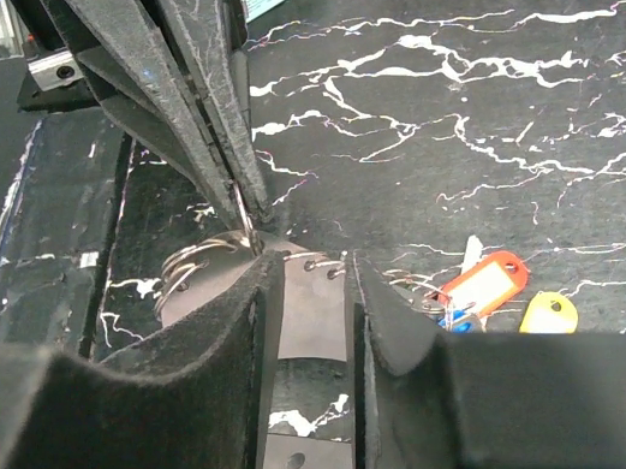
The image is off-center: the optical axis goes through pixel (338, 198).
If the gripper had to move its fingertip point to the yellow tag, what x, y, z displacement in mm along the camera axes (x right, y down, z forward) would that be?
(108, 37, 95)
